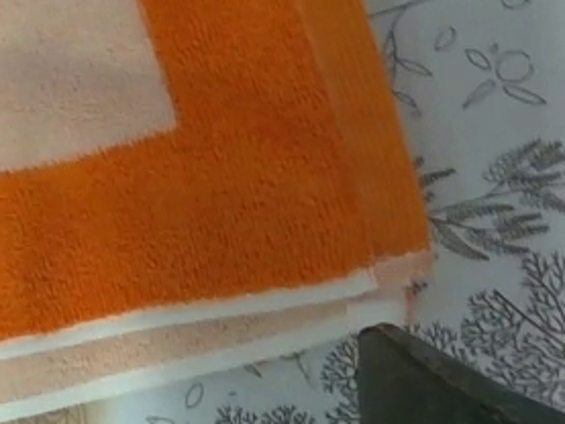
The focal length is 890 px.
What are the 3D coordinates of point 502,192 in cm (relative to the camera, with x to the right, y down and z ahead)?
(5.3, -0.5, 23.3)

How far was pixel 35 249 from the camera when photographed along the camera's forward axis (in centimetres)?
23.5

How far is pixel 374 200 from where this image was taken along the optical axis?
0.738ft

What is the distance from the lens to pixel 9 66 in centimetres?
23.8

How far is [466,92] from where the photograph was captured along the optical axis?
0.766 ft

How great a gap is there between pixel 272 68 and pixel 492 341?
0.288 feet

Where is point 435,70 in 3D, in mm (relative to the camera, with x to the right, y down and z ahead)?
(37, -35, 234)

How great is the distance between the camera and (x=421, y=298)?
0.773 ft

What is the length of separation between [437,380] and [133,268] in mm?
128

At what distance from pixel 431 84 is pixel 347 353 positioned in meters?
0.072

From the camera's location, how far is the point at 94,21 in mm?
233

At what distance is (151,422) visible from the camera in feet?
0.793

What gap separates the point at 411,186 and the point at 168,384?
0.083 metres

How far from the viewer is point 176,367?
0.780 feet

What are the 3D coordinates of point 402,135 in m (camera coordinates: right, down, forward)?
(0.029, -0.019, 0.234)

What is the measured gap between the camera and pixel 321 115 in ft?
0.740
